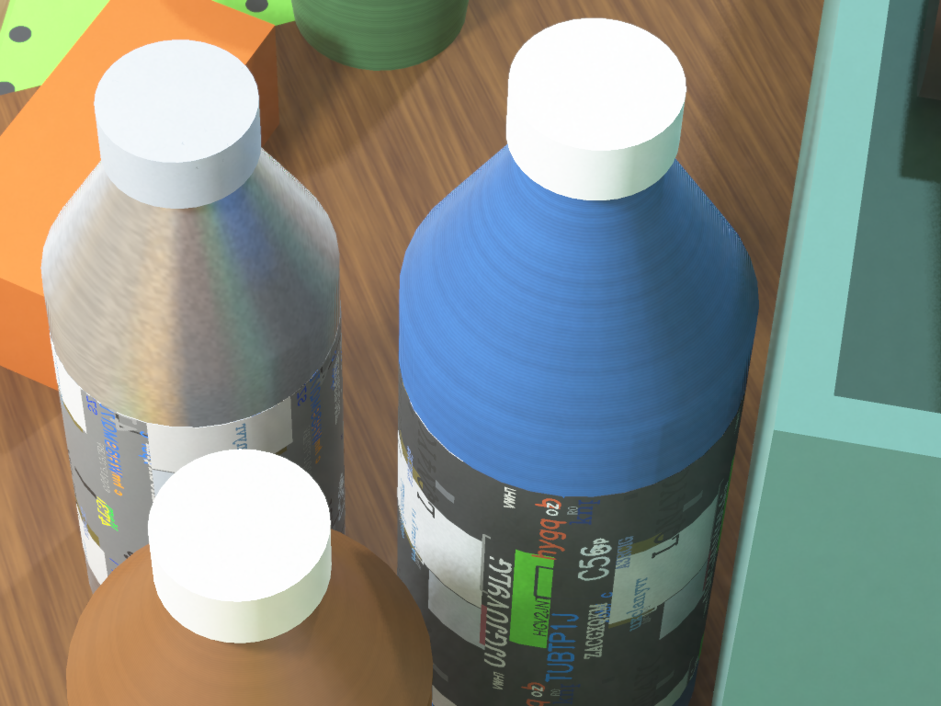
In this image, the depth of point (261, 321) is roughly 0.542m.
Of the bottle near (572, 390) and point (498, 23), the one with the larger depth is point (498, 23).
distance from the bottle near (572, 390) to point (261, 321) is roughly 0.070m
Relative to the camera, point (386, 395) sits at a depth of 0.674m.
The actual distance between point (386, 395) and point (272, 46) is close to 0.093m.
